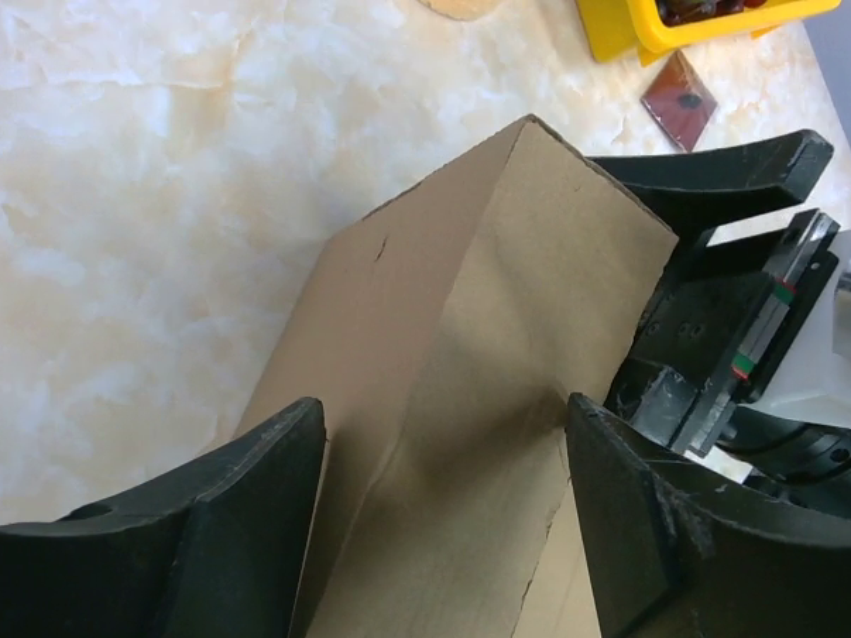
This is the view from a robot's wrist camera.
Input: To place a caption next to the small red packet @ (678, 99) outside the gap between the small red packet @ (678, 99) and the gripper, should it sit to the left or right of the small red packet @ (678, 99)?
Output: right
Input: Swinging the camera left or right would put the small red packet @ (678, 99) closer to the centre of view. Which is it?
Output: right
